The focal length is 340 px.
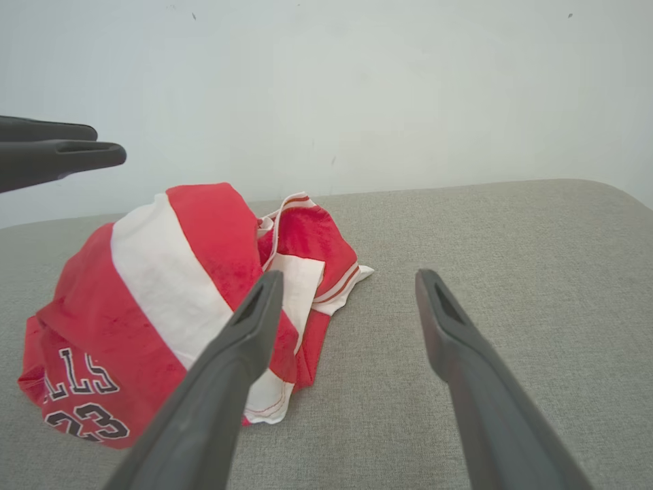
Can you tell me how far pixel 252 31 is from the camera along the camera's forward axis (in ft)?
1.67

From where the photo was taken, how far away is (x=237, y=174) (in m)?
0.65

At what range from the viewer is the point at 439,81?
0.52m

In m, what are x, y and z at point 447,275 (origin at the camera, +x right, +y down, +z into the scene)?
(0.114, 0.029, 0.305)

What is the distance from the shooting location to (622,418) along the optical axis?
19.4 centimetres

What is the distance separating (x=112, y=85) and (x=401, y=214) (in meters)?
0.53

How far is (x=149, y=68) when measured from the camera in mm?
557

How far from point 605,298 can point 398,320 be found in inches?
7.18

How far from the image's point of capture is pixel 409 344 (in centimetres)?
25.5

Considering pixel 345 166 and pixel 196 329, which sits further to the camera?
pixel 345 166

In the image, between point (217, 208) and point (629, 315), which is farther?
point (629, 315)

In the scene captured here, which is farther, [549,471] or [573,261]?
[573,261]

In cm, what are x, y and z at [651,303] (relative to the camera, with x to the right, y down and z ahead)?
(27.9, 5.1, 25.4)

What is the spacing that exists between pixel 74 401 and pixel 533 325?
30.6cm

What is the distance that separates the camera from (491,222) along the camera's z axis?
368mm

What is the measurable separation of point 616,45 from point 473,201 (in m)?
0.36

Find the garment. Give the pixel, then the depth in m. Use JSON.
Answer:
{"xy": [149, 292], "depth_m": 0.183}

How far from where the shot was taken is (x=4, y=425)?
256 mm
